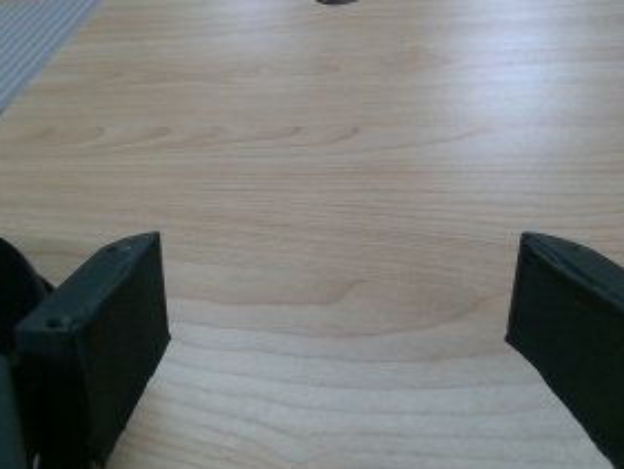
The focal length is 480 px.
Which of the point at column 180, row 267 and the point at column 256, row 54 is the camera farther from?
point at column 256, row 54

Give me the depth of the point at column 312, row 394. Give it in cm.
17.9

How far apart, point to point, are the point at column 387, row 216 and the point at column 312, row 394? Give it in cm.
8.8

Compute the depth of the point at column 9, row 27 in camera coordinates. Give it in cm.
43.9

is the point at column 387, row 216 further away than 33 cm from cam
No

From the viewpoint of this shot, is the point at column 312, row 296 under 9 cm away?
No

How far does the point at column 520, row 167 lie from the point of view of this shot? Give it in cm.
22.7

